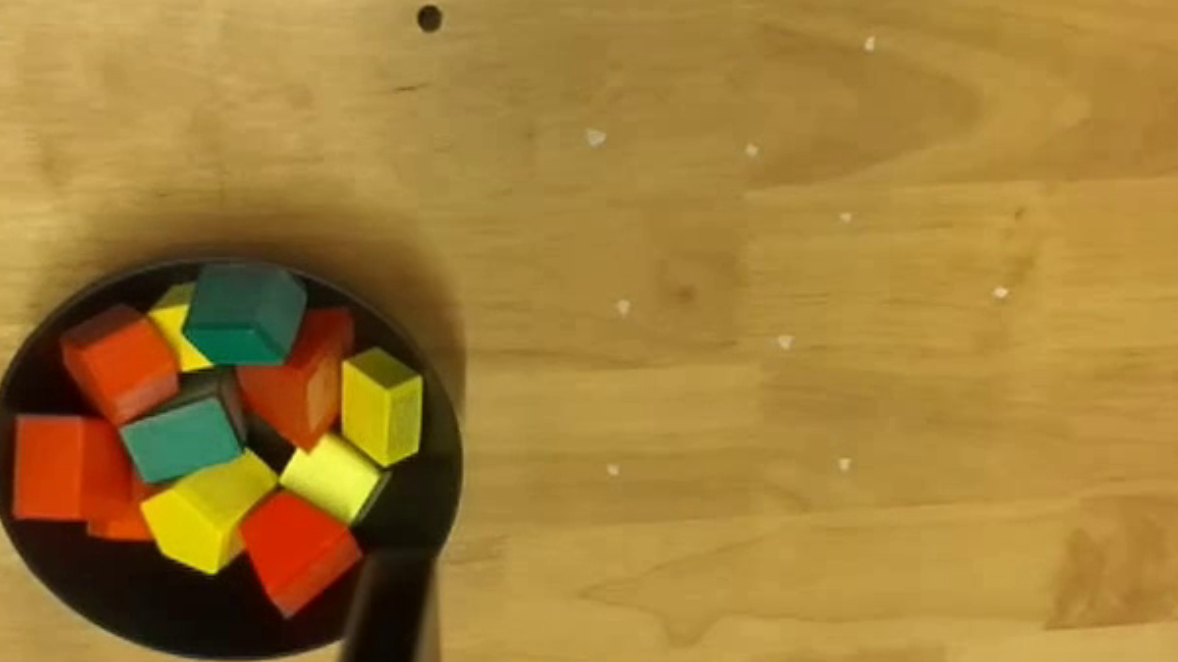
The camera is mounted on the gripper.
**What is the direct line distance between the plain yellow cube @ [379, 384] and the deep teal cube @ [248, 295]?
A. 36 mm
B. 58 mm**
B

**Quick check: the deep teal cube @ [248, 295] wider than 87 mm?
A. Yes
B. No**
B

